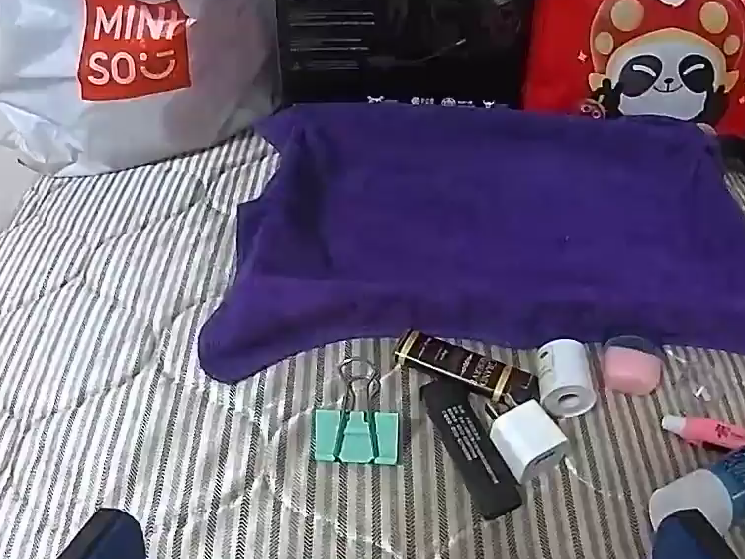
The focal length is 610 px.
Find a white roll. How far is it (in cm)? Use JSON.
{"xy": [567, 387], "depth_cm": 29.8}
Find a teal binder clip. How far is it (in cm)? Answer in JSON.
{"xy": [352, 436], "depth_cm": 29.4}
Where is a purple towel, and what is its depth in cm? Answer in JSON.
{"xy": [496, 227], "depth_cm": 40.8}
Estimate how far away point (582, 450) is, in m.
0.302
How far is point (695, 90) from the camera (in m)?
0.454
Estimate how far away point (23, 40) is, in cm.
35.6
